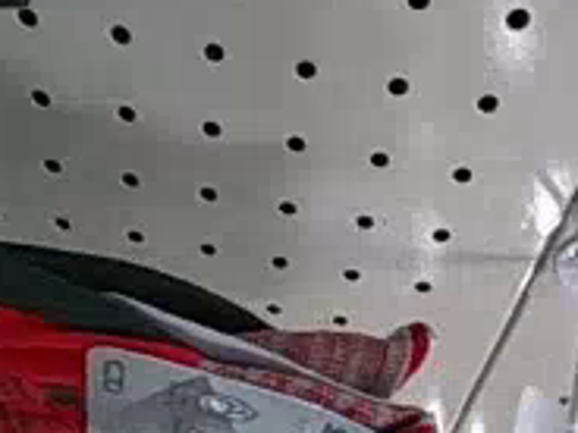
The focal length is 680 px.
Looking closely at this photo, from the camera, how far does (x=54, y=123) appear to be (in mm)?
244

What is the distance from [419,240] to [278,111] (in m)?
0.073

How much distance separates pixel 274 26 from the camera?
0.676 ft

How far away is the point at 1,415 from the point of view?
194 mm

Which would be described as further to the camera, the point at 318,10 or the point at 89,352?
the point at 318,10

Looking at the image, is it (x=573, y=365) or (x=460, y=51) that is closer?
(x=460, y=51)

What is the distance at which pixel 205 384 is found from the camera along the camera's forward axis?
0.526ft

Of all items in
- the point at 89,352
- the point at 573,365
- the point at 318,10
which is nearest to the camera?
the point at 89,352

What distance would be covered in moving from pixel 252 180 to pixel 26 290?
0.108 meters

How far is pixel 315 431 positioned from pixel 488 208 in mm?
112

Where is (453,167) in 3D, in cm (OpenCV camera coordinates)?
(5.7, -1.7, 22.9)

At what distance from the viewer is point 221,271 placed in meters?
0.280

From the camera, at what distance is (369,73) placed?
21.1cm

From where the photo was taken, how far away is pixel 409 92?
0.700 ft

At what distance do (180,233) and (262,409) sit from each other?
11.9 centimetres

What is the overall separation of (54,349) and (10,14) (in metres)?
0.113

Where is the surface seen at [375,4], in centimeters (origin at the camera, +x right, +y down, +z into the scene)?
(2.5, -6.1, 19.7)

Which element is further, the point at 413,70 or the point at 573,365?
the point at 573,365

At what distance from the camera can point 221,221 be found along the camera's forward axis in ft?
0.859

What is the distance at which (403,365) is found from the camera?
0.539ft

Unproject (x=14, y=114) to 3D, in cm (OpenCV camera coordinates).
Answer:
(-9.4, -3.5, 24.4)

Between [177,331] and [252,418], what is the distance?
0.100ft

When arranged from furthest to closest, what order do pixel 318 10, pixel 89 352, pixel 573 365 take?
pixel 573 365
pixel 318 10
pixel 89 352
